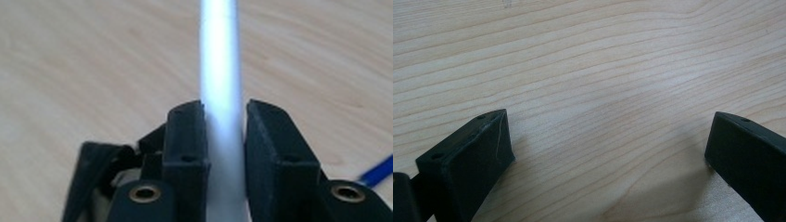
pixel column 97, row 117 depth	13.2 inches.
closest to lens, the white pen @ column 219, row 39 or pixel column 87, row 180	The white pen @ column 219, row 39.
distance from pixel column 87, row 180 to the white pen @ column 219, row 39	4.8 inches.
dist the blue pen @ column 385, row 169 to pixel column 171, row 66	8.2 inches.
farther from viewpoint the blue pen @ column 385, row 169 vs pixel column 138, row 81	Pixel column 138, row 81.
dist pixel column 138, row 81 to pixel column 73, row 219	7.6 inches.
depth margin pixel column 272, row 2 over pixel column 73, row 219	10.1 inches.
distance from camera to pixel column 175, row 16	17.2 inches.
